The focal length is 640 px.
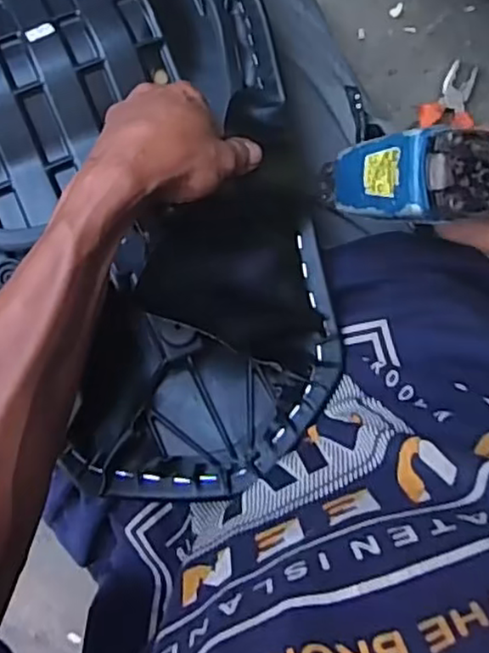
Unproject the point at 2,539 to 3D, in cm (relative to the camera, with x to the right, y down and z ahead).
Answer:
(-10.8, 9.1, 29.5)

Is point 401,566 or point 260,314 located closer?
point 401,566

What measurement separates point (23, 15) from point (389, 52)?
43.6 centimetres

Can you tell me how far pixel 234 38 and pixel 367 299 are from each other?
22.6 centimetres

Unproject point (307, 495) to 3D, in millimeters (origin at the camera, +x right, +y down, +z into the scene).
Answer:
(29, 84, 374)

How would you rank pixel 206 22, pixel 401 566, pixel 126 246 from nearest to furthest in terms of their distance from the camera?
1. pixel 401 566
2. pixel 126 246
3. pixel 206 22

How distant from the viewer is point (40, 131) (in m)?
0.45

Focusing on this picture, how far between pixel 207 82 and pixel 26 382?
29.2 cm

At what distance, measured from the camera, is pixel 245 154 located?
1.352ft

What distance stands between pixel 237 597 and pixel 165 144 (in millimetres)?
214

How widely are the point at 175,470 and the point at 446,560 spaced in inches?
7.52

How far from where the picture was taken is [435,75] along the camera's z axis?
28.56 inches

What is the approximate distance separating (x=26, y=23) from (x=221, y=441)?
1.117ft

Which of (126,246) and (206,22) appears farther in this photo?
(206,22)

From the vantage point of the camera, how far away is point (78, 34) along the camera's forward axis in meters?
0.45

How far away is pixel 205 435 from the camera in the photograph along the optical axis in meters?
0.44

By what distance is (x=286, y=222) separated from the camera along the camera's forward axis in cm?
46.7

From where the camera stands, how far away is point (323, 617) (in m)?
0.27

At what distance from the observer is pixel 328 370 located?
45.9 centimetres

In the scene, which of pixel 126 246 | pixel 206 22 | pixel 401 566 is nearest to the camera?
pixel 401 566

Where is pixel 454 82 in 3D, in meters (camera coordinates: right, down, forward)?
(0.231, -0.274, 0.717)

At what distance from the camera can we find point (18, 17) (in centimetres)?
44.9
